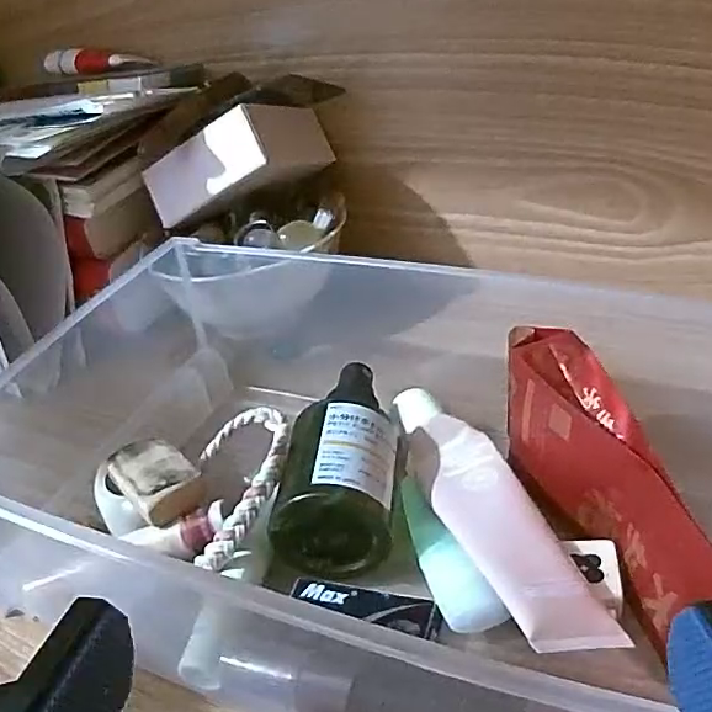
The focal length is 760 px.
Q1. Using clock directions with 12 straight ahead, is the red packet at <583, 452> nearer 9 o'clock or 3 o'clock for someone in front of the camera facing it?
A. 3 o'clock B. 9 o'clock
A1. B.

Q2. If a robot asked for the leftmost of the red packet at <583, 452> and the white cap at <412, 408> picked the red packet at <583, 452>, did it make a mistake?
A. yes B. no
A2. A.

